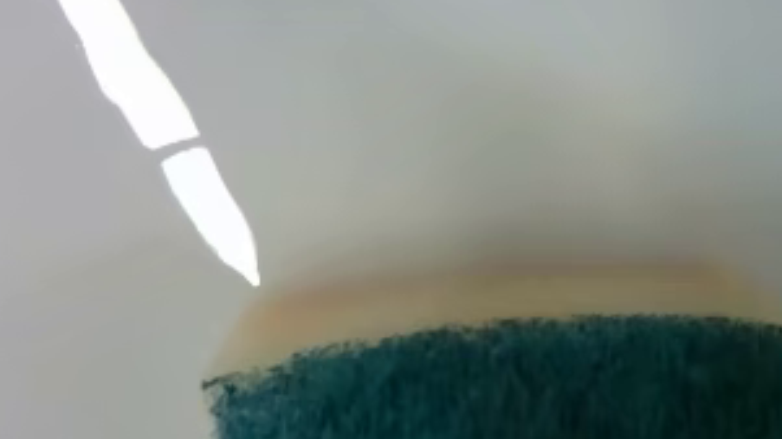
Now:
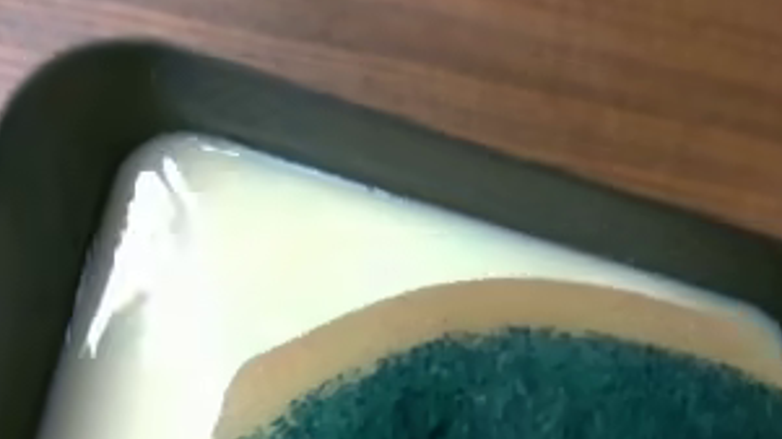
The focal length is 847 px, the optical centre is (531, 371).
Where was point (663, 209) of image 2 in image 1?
out of view
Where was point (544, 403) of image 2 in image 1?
moved
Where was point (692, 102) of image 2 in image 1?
out of view
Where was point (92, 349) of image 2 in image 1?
out of view
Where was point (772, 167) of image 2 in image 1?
out of view
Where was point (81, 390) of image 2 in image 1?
out of view
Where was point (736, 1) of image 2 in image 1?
out of view
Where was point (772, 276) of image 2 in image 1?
out of view
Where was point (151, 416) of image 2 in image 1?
out of view
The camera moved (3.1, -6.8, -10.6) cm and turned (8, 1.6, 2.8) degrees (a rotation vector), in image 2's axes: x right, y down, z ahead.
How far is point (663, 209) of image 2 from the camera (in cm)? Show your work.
In image 1: out of view, so can't triangulate
Depth ≈ 17.2 cm
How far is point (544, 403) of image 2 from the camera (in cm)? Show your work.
In image 1: it moved, so can't triangulate
Depth ≈ 7.5 cm
